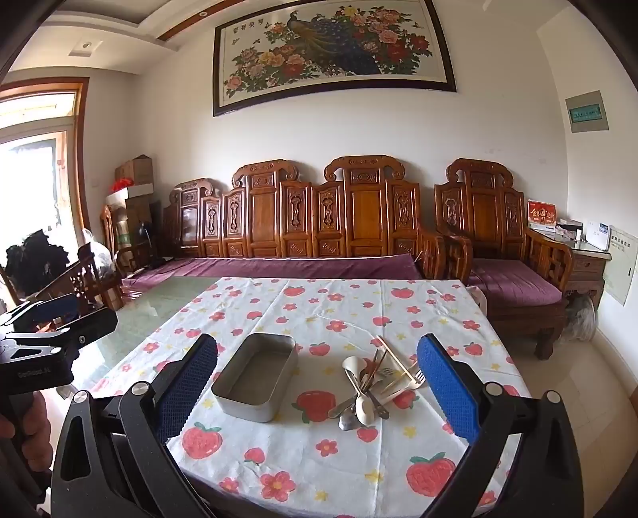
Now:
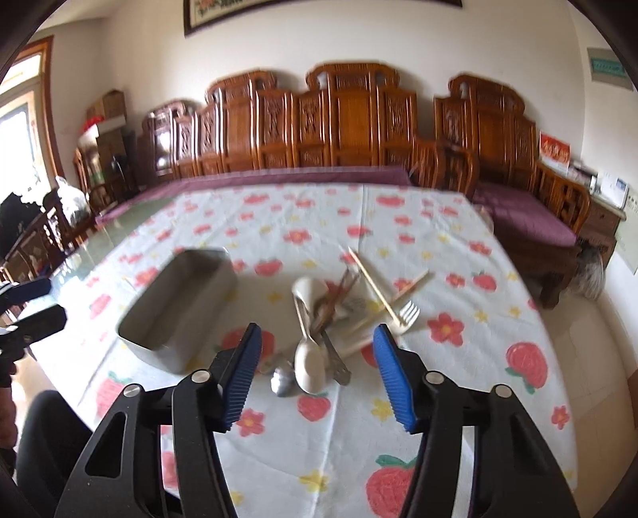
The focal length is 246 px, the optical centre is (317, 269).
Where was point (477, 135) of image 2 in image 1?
[473, 216]
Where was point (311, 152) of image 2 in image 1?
[329, 241]
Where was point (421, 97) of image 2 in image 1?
[423, 184]
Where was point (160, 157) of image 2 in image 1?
[186, 232]
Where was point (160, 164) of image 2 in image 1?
[186, 239]
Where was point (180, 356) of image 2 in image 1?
[271, 409]
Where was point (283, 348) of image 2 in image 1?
[342, 402]
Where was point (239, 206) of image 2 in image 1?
[280, 296]
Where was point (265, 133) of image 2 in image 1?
[287, 222]
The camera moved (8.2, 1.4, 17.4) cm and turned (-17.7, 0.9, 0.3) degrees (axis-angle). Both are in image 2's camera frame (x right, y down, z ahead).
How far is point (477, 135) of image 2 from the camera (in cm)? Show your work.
In image 1: (473, 216)
Lens distortion: too large to triangulate
Depth ≈ 100.4 cm
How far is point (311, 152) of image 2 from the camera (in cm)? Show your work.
In image 1: (329, 241)
Lens distortion: too large to triangulate
Depth ≈ 128.3 cm
